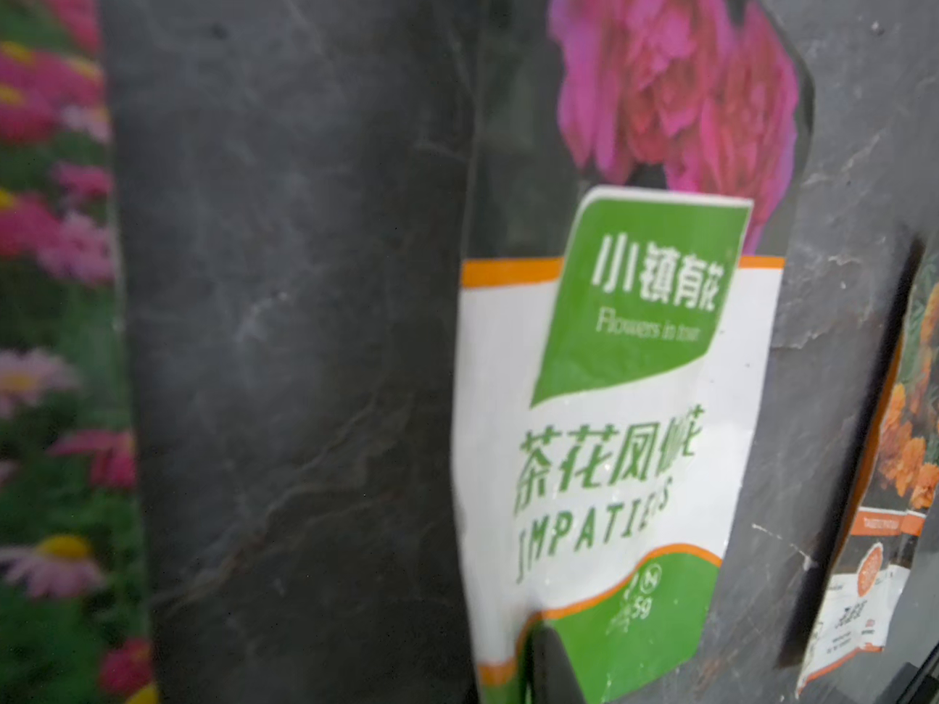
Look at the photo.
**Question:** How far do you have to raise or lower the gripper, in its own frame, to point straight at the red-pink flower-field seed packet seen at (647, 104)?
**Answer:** Up 3.5 inches

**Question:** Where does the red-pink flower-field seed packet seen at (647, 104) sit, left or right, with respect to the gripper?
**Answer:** right

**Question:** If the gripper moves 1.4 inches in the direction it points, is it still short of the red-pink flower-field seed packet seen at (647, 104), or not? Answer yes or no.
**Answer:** No

